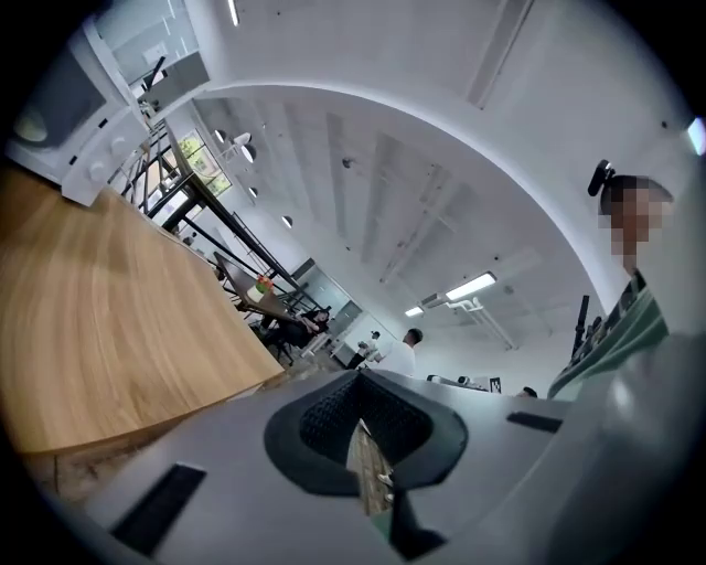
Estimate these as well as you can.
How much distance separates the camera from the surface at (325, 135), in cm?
I'd say 289.8cm.
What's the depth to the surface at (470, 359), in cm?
Somewhere near 311.7cm.
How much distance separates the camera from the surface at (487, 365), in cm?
It's 258.0cm away.
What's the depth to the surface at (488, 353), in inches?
The depth is 109.5in.
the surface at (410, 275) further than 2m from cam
yes
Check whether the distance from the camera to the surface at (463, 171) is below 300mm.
no
